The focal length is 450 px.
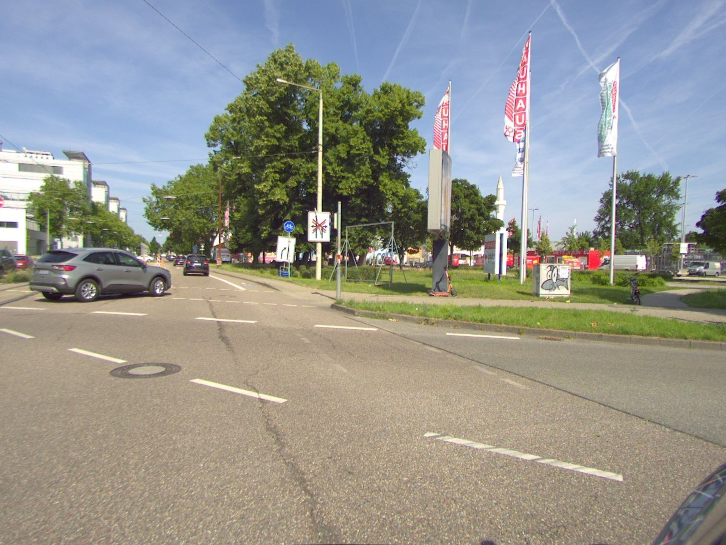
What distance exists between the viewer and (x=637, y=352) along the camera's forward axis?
26.1 feet

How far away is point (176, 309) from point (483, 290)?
1194 centimetres

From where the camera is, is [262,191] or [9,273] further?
[262,191]

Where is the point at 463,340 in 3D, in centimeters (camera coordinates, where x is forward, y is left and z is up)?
(876, -194, -126)

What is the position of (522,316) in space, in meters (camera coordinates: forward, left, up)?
(10.66, -3.70, -0.98)

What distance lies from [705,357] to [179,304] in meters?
12.8

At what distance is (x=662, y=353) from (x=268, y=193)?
124 ft

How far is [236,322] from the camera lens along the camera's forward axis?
402 inches

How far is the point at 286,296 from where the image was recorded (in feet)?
56.7

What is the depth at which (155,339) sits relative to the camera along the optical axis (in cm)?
793

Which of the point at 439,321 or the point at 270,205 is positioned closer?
the point at 439,321

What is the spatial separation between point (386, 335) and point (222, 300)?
7.87m

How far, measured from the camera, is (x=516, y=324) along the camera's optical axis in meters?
10.4

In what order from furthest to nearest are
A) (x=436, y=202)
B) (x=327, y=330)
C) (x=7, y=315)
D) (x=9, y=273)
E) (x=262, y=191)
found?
(x=262, y=191) > (x=9, y=273) > (x=436, y=202) > (x=7, y=315) > (x=327, y=330)

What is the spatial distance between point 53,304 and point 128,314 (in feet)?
11.3

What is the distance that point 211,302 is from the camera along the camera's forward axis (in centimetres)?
1441

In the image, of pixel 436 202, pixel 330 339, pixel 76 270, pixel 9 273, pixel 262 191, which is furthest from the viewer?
pixel 262 191

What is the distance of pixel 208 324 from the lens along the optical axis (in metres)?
9.81

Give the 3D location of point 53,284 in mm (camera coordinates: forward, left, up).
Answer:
(12844, 9063, -328)

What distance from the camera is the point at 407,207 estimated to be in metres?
43.6

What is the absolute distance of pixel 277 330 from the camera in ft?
30.1

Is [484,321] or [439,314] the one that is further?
[439,314]

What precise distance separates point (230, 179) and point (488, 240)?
44699 mm
